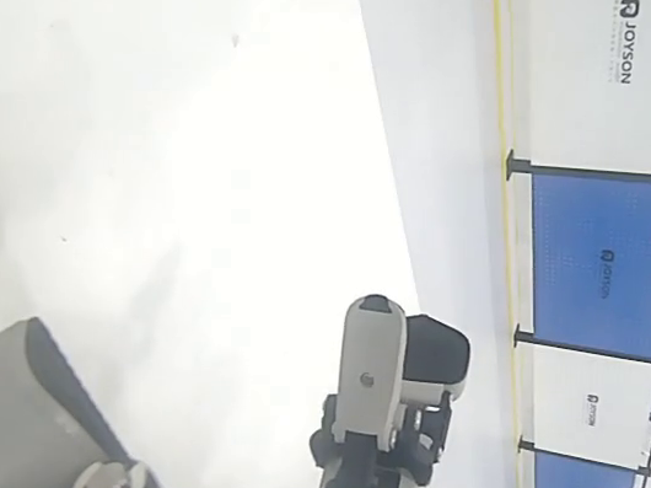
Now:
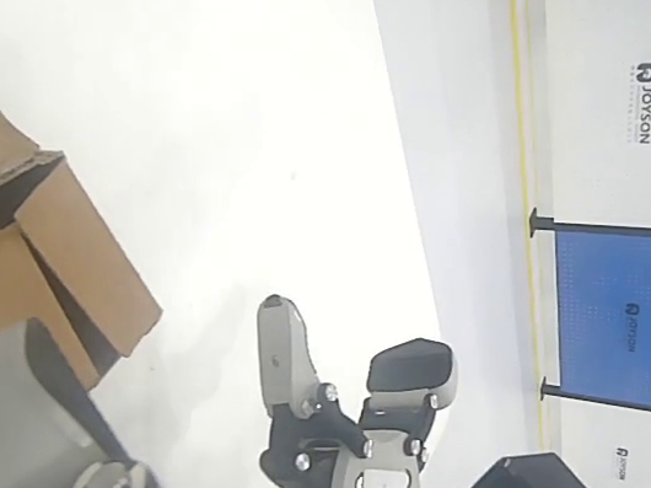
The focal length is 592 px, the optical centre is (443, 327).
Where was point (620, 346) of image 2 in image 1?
[595, 292]
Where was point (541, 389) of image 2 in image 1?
[514, 335]
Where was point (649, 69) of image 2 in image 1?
[633, 4]
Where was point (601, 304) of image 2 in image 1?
[575, 251]
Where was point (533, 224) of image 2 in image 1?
[510, 166]
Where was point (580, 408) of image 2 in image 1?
[553, 355]
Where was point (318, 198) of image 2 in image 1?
[270, 71]
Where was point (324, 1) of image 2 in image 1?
out of view
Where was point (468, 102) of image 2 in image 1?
[445, 32]
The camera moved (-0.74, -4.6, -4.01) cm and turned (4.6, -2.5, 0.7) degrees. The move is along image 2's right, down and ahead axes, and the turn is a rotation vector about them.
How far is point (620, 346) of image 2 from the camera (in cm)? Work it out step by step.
Same point in image 1: (595, 292)
Lens distortion: small
Without the rotation = (595, 292) rotated by (-4.6, 2.5, -0.7) degrees = (622, 337)
Shift in y = 337 - 346 = -9 px, too small to triangulate
Depth by eye ≈ 395.4 cm
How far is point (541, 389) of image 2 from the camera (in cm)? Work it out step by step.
Same point in image 1: (514, 335)
Lens distortion: small
Without the rotation = (514, 335) rotated by (-4.6, 2.5, -0.7) degrees = (541, 382)
Shift in y = 382 - 389 = -7 px, too small to triangulate
Depth by eye ≈ 449.6 cm
